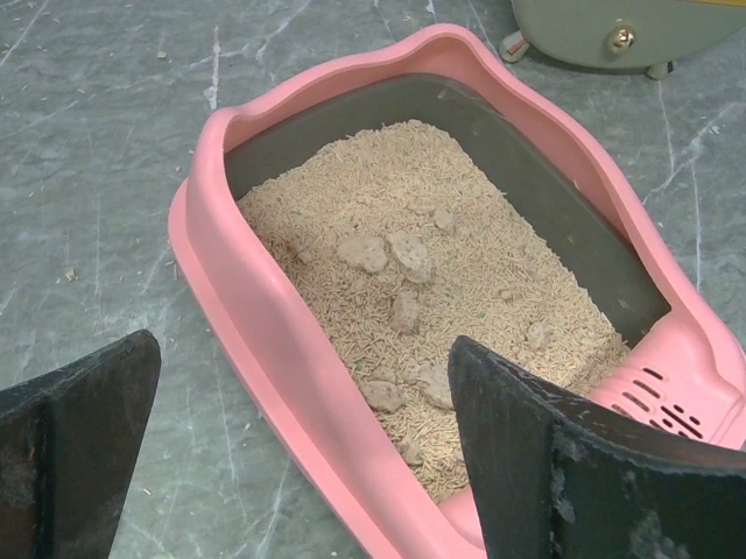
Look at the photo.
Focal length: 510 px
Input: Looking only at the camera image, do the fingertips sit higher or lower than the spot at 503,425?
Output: Higher.
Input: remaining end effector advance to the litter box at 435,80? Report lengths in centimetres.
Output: 29.3 centimetres.
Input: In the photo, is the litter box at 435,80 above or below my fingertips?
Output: Above.
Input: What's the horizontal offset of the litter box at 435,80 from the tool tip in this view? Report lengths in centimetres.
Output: 9.2 centimetres right.
